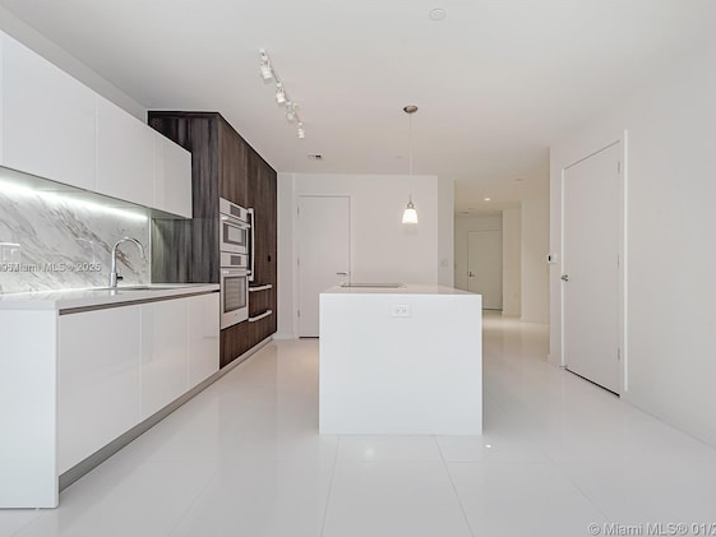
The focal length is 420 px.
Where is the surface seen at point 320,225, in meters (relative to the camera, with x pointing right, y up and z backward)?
(-0.53, 0.61, -5.88)

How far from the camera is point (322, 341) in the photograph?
247cm

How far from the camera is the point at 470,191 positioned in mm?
7175

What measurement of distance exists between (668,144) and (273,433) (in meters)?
3.09

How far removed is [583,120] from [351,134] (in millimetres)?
2068

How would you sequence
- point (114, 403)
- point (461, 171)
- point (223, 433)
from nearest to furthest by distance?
point (114, 403) → point (223, 433) → point (461, 171)

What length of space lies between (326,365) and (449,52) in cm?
202

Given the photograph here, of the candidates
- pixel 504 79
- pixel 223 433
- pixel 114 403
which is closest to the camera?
pixel 114 403

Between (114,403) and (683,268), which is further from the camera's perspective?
(683,268)

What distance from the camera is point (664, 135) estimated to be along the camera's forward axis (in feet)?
9.21

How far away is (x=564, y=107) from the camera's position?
11.3ft

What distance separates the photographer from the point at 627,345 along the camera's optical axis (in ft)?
10.5

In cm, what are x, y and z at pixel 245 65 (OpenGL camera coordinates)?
(-73, 131, -268)

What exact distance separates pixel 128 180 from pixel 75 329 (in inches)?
46.9

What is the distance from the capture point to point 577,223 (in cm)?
394

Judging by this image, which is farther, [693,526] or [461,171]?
[461,171]

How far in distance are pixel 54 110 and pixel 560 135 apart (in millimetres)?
4087

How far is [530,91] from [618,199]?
1.09 metres

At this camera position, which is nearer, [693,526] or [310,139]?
[693,526]

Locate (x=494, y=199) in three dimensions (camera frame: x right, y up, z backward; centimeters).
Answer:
(260, 131, -807)

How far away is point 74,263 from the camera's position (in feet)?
8.36

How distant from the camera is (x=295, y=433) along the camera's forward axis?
2481 mm

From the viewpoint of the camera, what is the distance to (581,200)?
387 cm
